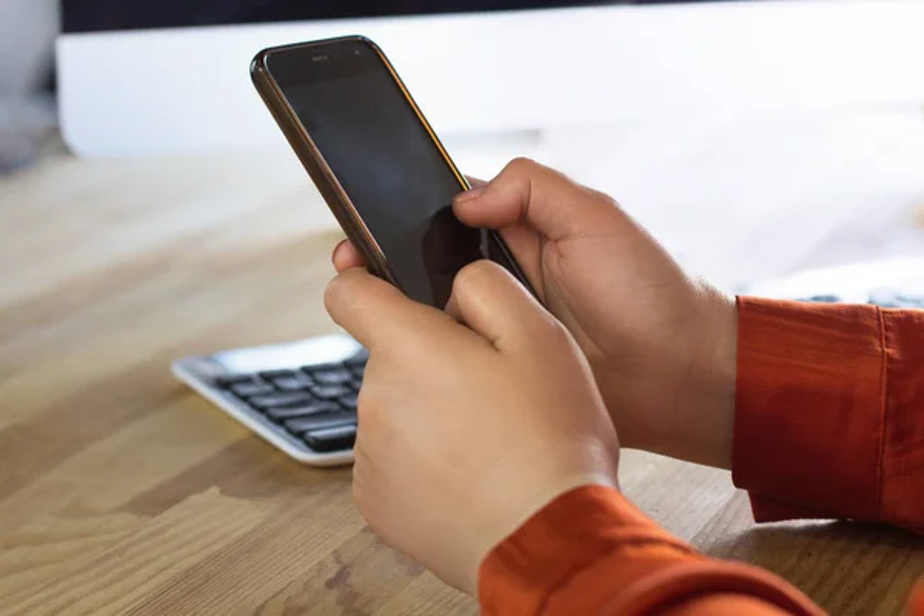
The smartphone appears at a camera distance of 32.6in.
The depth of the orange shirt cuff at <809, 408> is 32.5in.
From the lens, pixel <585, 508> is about 26.4in away.
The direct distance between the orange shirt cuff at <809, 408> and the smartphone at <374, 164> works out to 8.2in.
